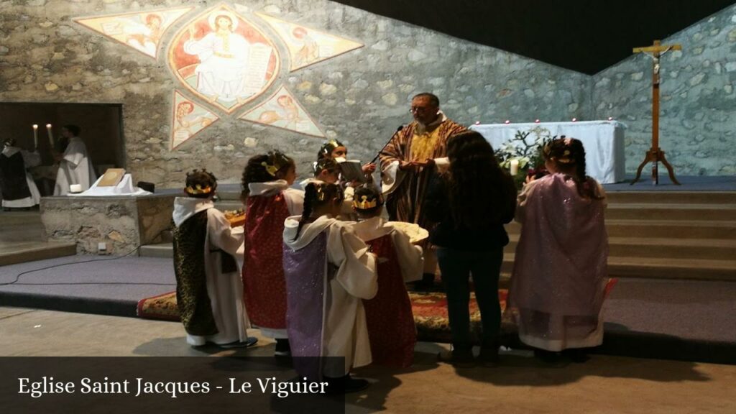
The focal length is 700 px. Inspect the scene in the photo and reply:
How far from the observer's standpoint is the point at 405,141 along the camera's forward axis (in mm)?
5609

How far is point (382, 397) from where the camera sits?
11.5 feet

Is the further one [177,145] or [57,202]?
[177,145]

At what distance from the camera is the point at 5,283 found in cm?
662

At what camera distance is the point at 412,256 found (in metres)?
3.85

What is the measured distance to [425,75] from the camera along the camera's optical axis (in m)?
10.9

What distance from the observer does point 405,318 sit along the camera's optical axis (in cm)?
391

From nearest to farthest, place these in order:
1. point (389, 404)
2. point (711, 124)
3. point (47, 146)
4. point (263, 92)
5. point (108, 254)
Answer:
point (389, 404) → point (108, 254) → point (711, 124) → point (263, 92) → point (47, 146)

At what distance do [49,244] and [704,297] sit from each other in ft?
22.8

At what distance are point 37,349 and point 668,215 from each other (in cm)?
538

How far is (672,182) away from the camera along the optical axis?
8180 mm

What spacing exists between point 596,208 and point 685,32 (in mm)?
7074

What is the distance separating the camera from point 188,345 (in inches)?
183

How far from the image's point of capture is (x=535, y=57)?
1050 centimetres

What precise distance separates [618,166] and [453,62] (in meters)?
3.47

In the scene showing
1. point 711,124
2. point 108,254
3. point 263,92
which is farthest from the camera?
point 263,92

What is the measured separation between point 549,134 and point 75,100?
7.71m

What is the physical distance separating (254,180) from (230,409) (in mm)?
1422

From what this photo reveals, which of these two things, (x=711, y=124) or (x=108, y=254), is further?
(x=711, y=124)

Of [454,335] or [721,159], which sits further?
[721,159]

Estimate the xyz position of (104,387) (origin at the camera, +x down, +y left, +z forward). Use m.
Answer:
(0.97, 1.42, 3.79)

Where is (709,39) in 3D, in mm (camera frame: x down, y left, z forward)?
(-2297, -4679, 9594)

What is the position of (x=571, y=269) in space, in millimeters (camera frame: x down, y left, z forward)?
(346, -1117, 3855)
